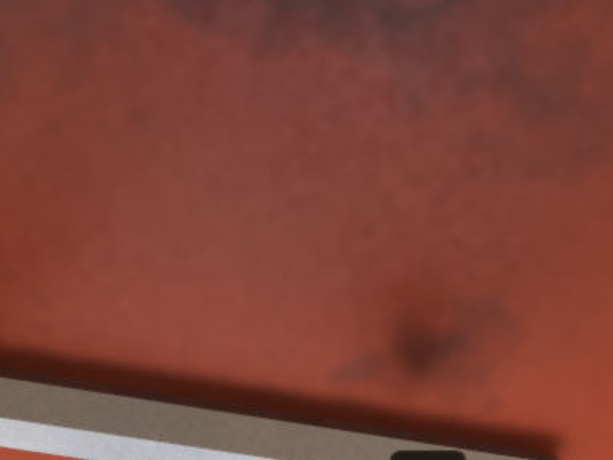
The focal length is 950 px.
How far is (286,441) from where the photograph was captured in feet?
0.370

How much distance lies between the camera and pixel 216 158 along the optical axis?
0.099 meters

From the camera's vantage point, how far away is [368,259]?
0.347 feet

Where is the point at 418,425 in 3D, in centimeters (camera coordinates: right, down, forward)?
(1.4, 2.5, 12.0)

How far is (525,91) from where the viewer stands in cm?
9.5

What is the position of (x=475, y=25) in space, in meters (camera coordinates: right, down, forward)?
(0.016, -0.019, 0.091)

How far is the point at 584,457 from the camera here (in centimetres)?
12.3

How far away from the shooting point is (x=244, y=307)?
110 millimetres

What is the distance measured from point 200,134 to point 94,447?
41 mm

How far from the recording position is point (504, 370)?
4.52 inches

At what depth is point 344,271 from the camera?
107 millimetres

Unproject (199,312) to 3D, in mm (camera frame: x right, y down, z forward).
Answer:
(-13, 10, 110)

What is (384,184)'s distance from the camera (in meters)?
0.101
